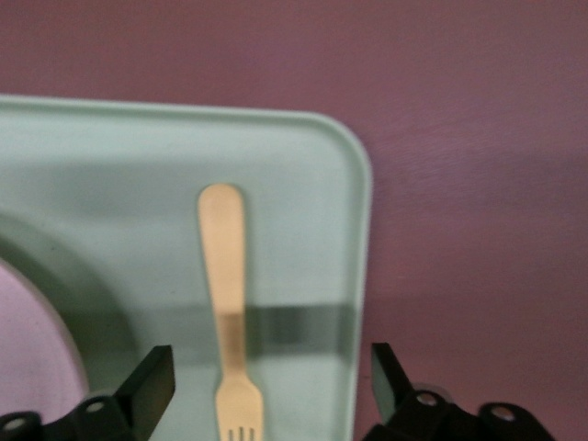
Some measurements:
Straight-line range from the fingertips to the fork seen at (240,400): 5cm.
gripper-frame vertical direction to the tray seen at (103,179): Up.
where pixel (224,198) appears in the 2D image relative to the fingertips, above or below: Above.
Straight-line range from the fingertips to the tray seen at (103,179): 12cm.
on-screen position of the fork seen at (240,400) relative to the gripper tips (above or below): Below.
